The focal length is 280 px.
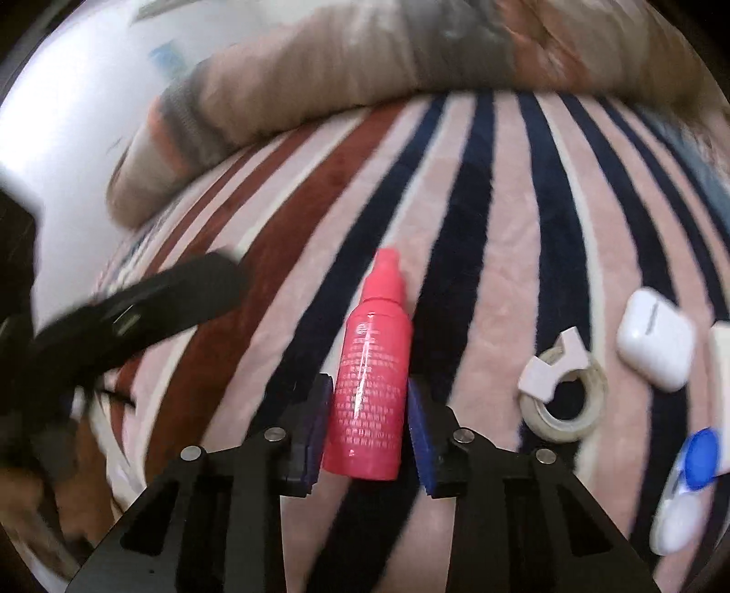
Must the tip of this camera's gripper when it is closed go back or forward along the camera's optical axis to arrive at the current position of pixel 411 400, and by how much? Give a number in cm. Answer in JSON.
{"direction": "back", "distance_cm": 2.9}

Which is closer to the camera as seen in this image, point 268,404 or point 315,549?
point 315,549

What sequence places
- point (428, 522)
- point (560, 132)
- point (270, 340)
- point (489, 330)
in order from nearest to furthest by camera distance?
point (428, 522)
point (489, 330)
point (270, 340)
point (560, 132)

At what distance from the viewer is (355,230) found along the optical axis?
0.204 m

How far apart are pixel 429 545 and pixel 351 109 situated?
22.11 inches

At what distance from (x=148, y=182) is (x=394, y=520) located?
78.0cm

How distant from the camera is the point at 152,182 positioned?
0.488 metres

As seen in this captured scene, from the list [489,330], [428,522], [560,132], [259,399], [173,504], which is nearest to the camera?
[173,504]

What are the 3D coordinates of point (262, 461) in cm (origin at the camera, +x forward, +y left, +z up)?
(6.3, 2.7, -4.0)

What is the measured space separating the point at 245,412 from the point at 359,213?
16.8cm

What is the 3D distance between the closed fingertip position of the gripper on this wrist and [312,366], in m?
0.037

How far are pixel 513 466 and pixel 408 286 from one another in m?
0.114

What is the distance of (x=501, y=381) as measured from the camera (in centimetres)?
11.2

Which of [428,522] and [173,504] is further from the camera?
[428,522]

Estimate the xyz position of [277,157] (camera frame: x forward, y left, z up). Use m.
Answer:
(0.381, 0.138, 0.243)

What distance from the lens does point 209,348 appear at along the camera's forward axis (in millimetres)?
190

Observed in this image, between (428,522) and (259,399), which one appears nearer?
(428,522)

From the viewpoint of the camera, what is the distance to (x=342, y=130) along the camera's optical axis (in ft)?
1.177

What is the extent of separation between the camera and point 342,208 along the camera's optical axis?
0.229m

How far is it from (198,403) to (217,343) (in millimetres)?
49

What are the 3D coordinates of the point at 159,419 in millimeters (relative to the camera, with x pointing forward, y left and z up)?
(171, 167, -88)

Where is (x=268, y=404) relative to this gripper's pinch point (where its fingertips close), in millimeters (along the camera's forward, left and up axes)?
(17, 55, -16)

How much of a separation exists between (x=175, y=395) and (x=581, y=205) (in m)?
0.334

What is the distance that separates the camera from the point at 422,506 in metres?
0.095

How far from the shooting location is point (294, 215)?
0.249 meters

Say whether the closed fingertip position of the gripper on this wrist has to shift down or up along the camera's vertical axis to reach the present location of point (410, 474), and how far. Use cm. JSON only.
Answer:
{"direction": "down", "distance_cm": 3.3}

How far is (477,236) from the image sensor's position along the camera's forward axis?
0.528 feet
